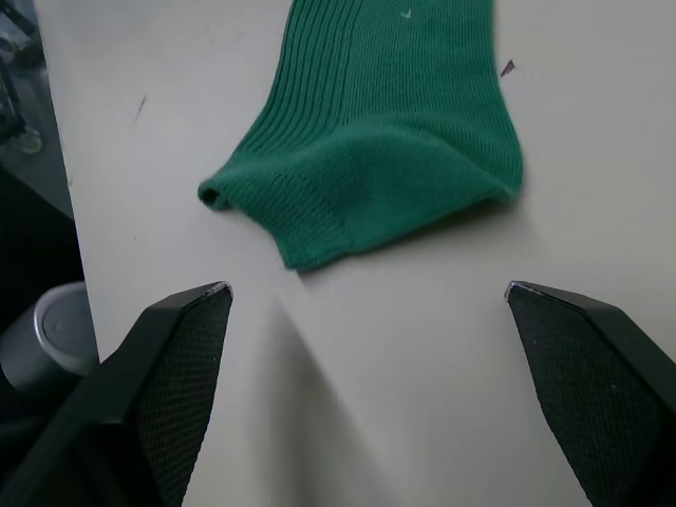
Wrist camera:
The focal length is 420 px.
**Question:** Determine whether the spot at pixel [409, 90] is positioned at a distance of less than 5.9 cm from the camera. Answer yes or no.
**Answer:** no

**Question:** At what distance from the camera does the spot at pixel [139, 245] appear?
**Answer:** Roughly 16 cm from the viewpoint.

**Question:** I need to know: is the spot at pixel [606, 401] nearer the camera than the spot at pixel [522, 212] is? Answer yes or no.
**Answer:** yes

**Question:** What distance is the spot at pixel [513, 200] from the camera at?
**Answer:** About 12 cm from the camera.

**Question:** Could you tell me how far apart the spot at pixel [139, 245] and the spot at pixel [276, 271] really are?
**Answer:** approx 6 cm

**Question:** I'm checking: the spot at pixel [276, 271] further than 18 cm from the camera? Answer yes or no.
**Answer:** no

